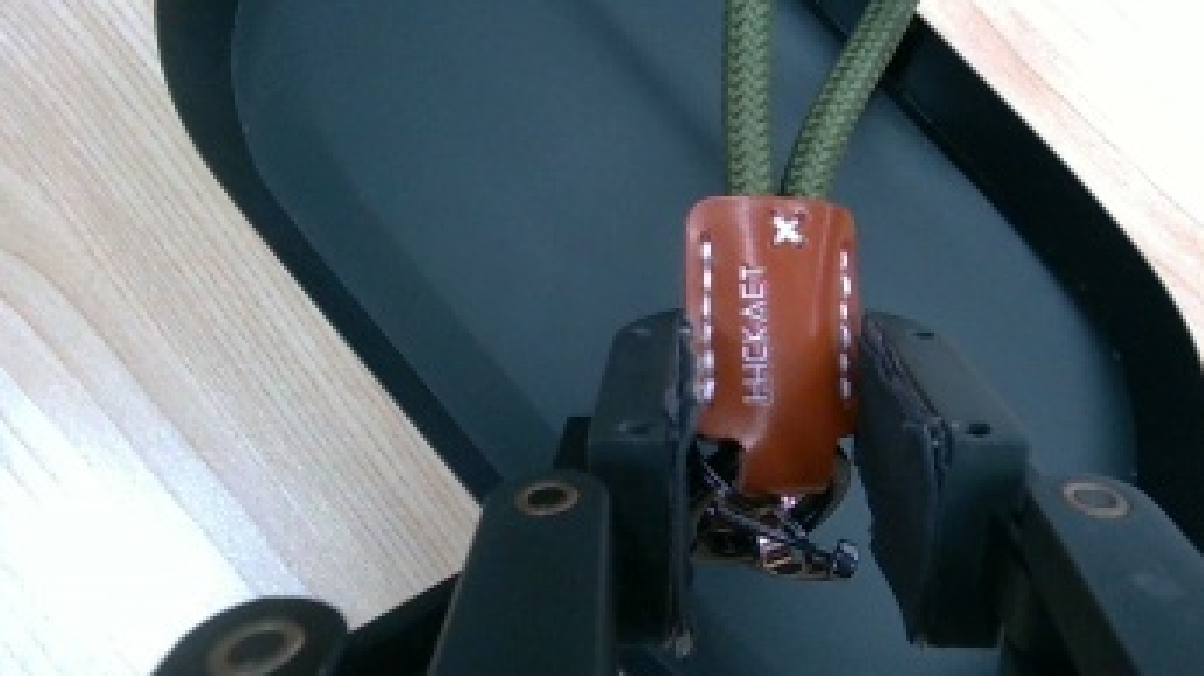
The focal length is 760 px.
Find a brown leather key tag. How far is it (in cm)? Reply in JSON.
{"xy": [768, 243], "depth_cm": 10.0}
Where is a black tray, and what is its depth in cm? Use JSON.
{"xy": [446, 68], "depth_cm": 21.2}
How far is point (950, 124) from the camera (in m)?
0.20
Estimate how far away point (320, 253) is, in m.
0.20
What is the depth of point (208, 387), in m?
0.20
